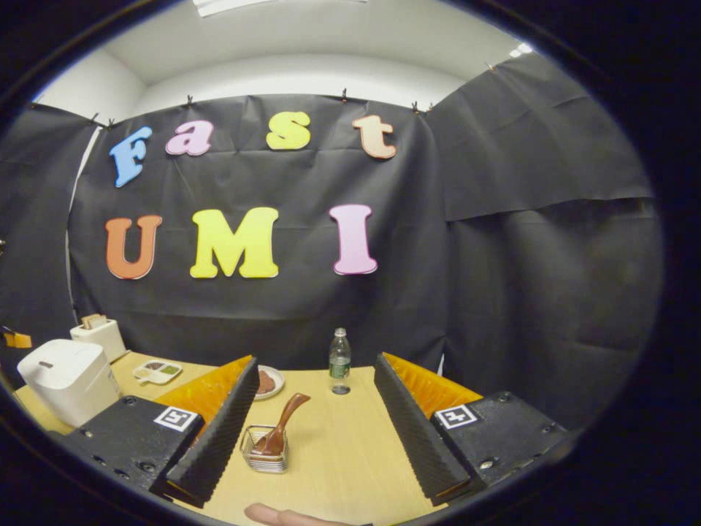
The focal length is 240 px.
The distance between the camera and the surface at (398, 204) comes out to 0.89 m.
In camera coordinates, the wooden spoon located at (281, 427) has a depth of 0.30 m.
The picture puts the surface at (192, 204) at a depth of 0.73 m.
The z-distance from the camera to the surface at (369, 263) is 0.86 m.
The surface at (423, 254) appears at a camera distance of 0.92 m.
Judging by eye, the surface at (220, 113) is 0.72 m from the camera.
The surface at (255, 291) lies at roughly 0.78 m from the camera.
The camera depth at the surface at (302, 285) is 0.82 m.
